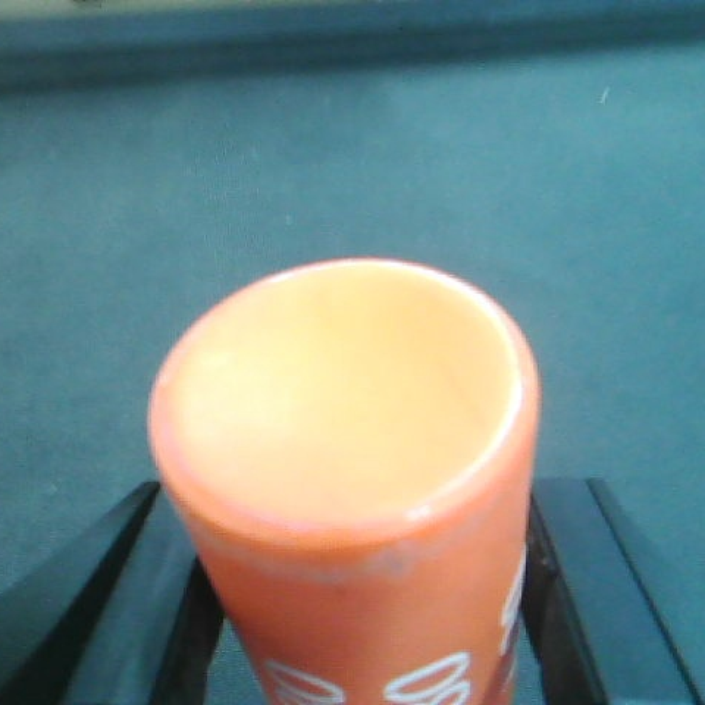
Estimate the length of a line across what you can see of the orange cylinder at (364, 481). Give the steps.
True size ≈ 4.0 cm
Edge pixels: (162, 481), (530, 481)
Size in the image = 530 - 162 = 368 px
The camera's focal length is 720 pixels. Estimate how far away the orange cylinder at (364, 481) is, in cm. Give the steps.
Distance = focal length × true size / size in the image = 720 × 4.0 / 368 = 7.8 cm
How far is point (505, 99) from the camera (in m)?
0.806
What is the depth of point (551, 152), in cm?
73.3
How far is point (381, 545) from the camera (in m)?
0.071
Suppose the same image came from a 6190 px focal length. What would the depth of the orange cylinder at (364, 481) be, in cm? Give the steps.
Distance = focal length × true size / size in the image = 6190 × 4.0 / 368 = 67.3 cm
